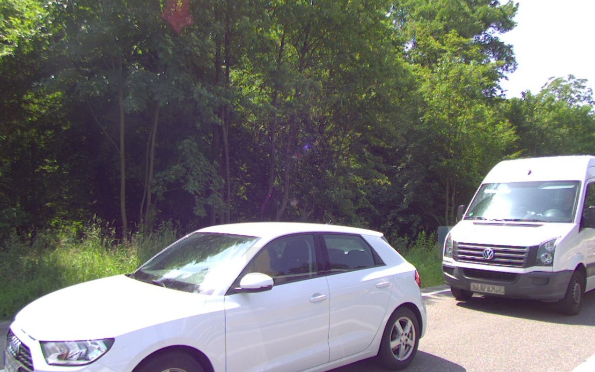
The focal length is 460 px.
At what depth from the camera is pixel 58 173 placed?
15.0m

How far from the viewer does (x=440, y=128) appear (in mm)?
28279

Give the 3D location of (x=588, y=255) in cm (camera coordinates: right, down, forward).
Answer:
(459, 107, 779)

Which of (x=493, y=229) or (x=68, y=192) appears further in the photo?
(x=68, y=192)

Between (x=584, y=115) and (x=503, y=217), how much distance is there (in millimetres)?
50556

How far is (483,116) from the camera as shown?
95.1 ft

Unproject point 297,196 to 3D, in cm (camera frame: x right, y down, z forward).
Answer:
(-6, 43, 1953)

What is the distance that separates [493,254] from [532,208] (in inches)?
96.7

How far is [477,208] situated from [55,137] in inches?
513

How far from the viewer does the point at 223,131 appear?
52.7 feet

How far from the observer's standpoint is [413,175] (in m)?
33.7

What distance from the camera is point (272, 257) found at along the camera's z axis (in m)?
4.17

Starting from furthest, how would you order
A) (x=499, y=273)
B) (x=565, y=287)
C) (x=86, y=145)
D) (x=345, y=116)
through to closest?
(x=345, y=116) > (x=86, y=145) > (x=499, y=273) > (x=565, y=287)

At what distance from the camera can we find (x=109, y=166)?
16162mm

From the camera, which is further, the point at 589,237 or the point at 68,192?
the point at 68,192

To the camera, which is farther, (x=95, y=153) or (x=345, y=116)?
(x=345, y=116)

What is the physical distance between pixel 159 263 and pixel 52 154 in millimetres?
12266

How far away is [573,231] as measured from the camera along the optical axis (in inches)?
293

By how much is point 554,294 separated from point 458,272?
138 centimetres

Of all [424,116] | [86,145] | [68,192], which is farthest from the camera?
[424,116]

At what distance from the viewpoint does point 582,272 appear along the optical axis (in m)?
7.60

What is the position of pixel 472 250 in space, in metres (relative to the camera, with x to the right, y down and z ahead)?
(2.83, 1.03, 7.84)

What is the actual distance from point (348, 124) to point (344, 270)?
1617 cm
